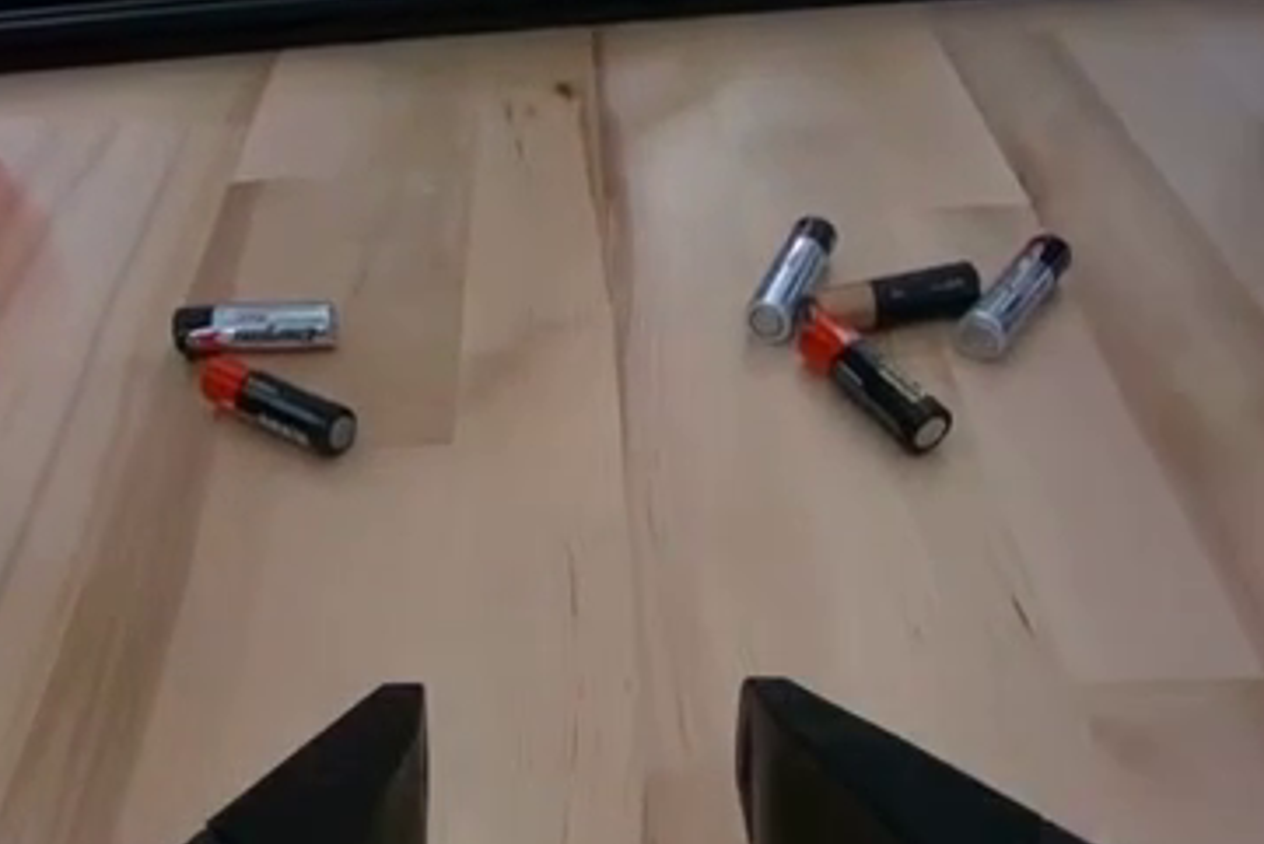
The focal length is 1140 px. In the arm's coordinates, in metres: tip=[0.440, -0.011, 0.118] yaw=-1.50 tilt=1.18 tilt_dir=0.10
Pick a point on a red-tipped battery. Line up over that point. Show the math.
Red-tipped battery: pixel (250, 393)
Spot straight below the gripper: below the picture
Gap right in the picture ≈ -0.085 m
Gap up in the picture ≈ 0.192 m
Picture right, in the arm's axes = (cos(yaw), sin(yaw)) = (cos(-1.50), sin(-1.50)) = (0.071, -0.997)
Picture up, in the arm's axes = (-sin(yaw), cos(yaw)) = (0.997, 0.071)
Move = gap right × picture right + gap up × picture up = -0.085 × (0.071, -0.997) + 0.192 × (0.997, 0.071) = (0.185, 0.098) m
Target = tip + move = (0.440, -0.011) + (0.185, 0.098) = (0.625, 0.087) m
Length of the move = √(0.185² + 0.098²) = 0.209 m
Lined up before moving (within 0.02 m)? 0.209 ≥ 0.02, so no
